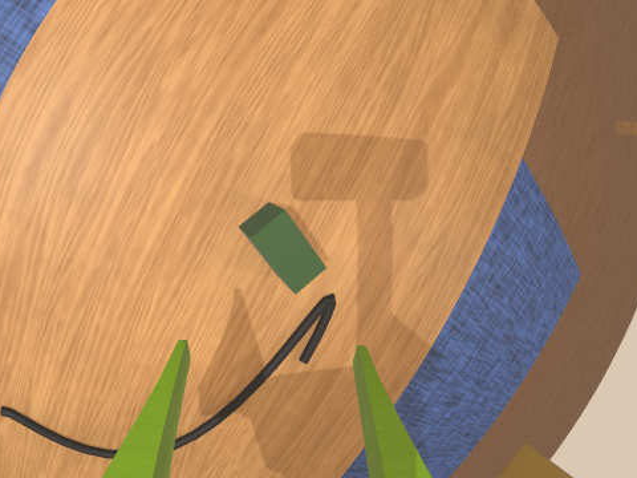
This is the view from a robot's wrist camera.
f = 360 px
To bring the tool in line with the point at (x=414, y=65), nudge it right.
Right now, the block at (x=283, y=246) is 0.07 meters from the gripper tips.
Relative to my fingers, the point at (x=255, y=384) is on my left.
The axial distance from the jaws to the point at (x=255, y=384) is 0.06 meters.
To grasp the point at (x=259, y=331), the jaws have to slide left.
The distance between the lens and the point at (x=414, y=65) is 0.22 meters.
